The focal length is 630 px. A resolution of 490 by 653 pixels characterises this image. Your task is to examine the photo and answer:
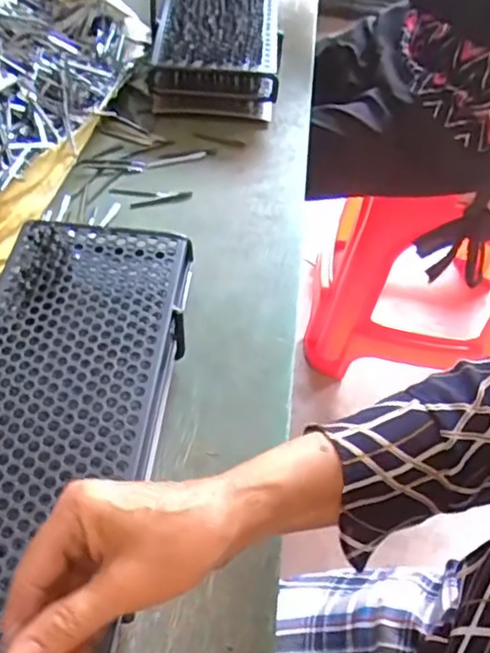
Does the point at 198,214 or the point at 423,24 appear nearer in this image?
the point at 198,214

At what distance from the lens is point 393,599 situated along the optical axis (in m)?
0.47

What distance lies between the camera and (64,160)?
0.68 metres

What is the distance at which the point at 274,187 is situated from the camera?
0.72 metres

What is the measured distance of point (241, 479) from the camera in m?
0.32

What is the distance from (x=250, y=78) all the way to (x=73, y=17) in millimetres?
306

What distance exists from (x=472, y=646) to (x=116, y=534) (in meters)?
0.20

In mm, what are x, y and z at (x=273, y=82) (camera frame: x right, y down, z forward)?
(33, -287, 757)

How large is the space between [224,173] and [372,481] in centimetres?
47.3

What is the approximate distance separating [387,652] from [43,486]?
0.26 m

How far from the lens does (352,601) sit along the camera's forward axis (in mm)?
479

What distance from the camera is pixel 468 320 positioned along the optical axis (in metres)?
1.46

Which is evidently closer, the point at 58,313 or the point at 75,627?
the point at 75,627

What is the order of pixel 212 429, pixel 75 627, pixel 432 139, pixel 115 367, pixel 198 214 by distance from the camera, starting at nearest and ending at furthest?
1. pixel 75 627
2. pixel 115 367
3. pixel 212 429
4. pixel 198 214
5. pixel 432 139

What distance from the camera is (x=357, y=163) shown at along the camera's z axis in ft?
3.03

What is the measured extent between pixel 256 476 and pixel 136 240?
0.29m

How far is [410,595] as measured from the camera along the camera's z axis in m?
0.47

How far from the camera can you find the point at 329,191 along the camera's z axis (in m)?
0.98

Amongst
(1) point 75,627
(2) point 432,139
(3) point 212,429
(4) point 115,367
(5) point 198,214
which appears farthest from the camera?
(2) point 432,139

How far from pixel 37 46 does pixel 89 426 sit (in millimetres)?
503

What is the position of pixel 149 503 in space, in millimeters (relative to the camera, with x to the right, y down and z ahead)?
(-46, 85, 297)

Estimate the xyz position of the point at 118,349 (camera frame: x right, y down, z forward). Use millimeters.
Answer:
(-96, 18, 476)

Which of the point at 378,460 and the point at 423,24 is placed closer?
the point at 378,460
